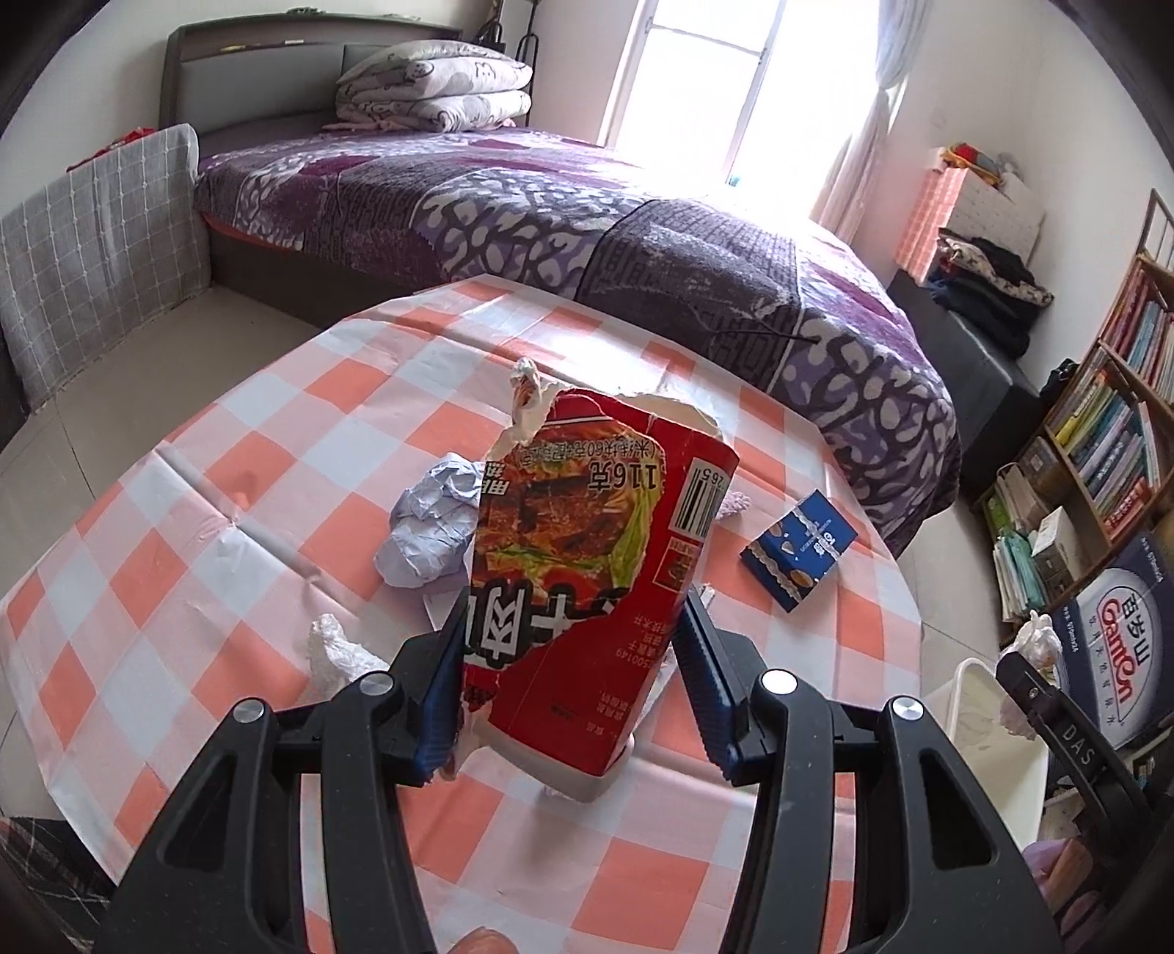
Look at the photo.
Grasp planning: width of the torn red noodle carton?
That'd be about 4.4 centimetres.

Figure out whether the blue box at (805, 544) or the torn red noodle carton is nearer the camera.
The torn red noodle carton.

